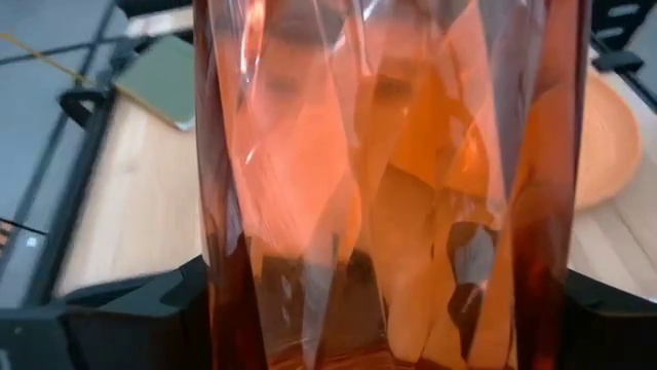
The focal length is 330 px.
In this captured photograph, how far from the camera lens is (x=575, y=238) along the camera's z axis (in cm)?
32.9

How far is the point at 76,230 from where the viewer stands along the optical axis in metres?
0.413

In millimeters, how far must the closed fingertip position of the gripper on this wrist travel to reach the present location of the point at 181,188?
380

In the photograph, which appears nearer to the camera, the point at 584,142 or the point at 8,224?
the point at 584,142

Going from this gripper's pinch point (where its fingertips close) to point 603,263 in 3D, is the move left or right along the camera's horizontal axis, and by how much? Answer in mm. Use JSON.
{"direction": "right", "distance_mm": 249}

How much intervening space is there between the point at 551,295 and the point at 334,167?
5.0cm

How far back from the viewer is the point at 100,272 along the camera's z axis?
14.83 inches

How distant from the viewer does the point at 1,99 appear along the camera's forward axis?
2114 millimetres

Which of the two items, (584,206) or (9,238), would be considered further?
(9,238)

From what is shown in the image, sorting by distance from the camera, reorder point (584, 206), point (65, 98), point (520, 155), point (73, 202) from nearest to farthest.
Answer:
point (520, 155) < point (584, 206) < point (73, 202) < point (65, 98)

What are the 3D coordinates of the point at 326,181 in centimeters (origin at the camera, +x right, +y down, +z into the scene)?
(-0.1, -0.1, 6.6)

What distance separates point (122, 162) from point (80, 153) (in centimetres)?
6.1

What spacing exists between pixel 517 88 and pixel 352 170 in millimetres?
36

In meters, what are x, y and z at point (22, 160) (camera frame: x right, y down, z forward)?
(-1.676, -0.146, 1.781)

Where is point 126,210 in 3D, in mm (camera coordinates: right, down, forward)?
(-261, 29, 422)

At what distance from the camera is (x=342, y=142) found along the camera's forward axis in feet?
0.215

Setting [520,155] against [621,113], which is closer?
[520,155]

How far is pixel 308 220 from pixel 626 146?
0.428 meters

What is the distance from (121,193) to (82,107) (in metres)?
0.202

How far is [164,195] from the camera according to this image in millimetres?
427

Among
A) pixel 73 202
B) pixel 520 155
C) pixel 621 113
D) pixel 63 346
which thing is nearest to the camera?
pixel 63 346

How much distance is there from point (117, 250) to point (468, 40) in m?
0.443

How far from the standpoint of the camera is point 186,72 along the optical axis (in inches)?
20.69

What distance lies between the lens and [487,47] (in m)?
0.063

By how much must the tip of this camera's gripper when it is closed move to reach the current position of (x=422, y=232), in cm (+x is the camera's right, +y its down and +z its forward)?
(0.8, -1.0, -4.4)

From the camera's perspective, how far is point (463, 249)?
6.6 centimetres

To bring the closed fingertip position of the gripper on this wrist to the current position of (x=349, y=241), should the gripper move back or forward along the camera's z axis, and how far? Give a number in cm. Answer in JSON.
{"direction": "back", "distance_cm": 4.3}
